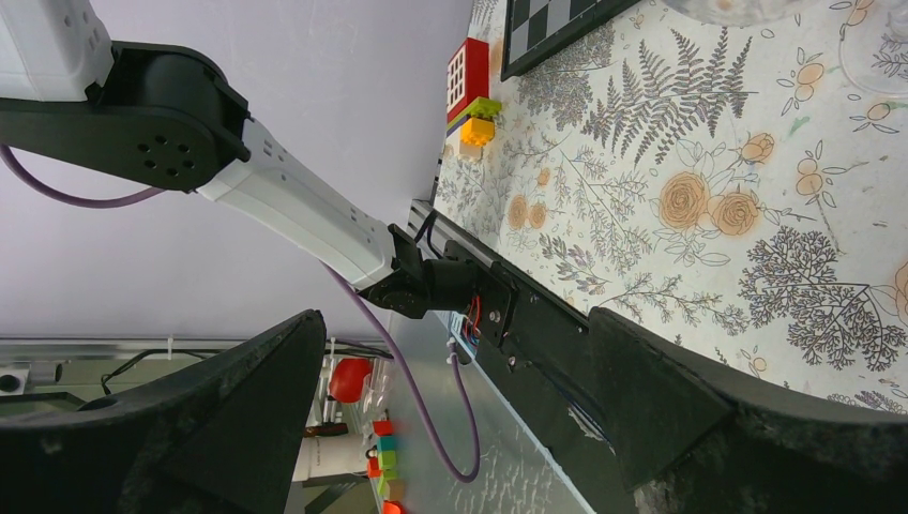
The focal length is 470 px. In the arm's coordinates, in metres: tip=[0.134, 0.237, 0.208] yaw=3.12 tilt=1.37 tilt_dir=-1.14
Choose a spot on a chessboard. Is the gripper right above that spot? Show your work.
Chessboard: at (546, 24)
Where the gripper would land: (829, 330)
Gap right in the image ≈ -0.189 m
Gap up in the image ≈ 0.308 m
Image right, in the arm's axes = (cos(yaw), sin(yaw)) = (cos(3.12), sin(3.12)) = (-1.000, 0.022)
Image up, in the arm's axes = (-sin(yaw), cos(yaw)) = (-0.022, -1.000)
Move = gap right × image right + gap up × image up = -0.189 × (-1.000, 0.022) + 0.308 × (-0.022, -1.000) = (0.182, -0.312) m
New position = tip + move = (0.134, 0.237) + (0.182, -0.312) = (0.316, -0.075) m
Distance to move = √(0.182² + (-0.312)²) = 0.361 m
Lined up (within 0.02 m)? 0.361 ≥ 0.02, so no
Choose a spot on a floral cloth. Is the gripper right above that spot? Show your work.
Floral cloth: at (685, 182)
Where the gripper would land: (829, 330)
Gap right in the image ≈ -0.072 m
Gap up in the image ≈ 0.104 m
Image right, in the arm's axes = (cos(yaw), sin(yaw)) = (cos(3.12), sin(3.12)) = (-1.000, 0.022)
Image up, in the arm's axes = (-sin(yaw), cos(yaw)) = (-0.022, -1.000)
Move = gap right × image right + gap up × image up = -0.072 × (-1.000, 0.022) + 0.104 × (-0.022, -1.000) = (0.070, -0.106) m
New position = tip + move = (0.134, 0.237) + (0.070, -0.106) = (0.204, 0.131) m
Distance to move = √(0.070² + (-0.106)²) = 0.127 m
Lined up (within 0.02 m)? 0.127 ≥ 0.02, so no
